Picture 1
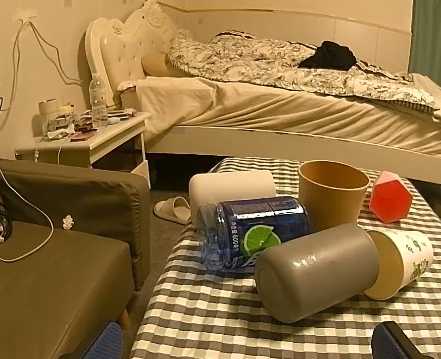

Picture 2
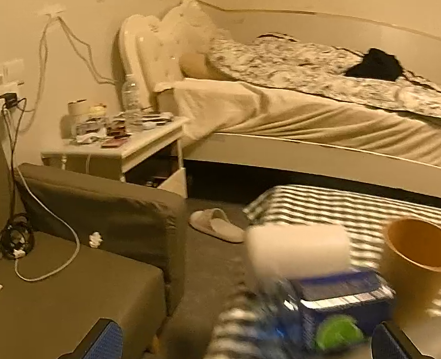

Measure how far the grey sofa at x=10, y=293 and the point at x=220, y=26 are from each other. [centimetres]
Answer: Around 256.8 cm.
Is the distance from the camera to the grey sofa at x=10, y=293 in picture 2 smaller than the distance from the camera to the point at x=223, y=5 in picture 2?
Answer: Yes.
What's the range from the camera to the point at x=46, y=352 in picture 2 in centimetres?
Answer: Around 42.2 cm.
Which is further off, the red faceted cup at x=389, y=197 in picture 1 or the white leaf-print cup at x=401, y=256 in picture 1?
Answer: The red faceted cup.
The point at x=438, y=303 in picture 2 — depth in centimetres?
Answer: Around 26.2 cm.
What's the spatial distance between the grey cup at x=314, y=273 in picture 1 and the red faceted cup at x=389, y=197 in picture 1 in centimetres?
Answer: Around 24.4 cm.
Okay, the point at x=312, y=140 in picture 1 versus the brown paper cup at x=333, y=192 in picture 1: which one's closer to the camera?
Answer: The brown paper cup at x=333, y=192 in picture 1.
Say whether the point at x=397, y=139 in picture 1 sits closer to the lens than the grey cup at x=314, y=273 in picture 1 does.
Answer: No.
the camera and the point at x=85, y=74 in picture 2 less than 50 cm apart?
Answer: No.
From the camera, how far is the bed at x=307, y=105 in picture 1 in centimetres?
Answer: Around 129.1 cm.
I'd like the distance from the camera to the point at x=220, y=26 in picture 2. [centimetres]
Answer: Around 249.0 cm.
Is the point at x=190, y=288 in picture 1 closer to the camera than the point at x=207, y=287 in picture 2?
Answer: Yes.
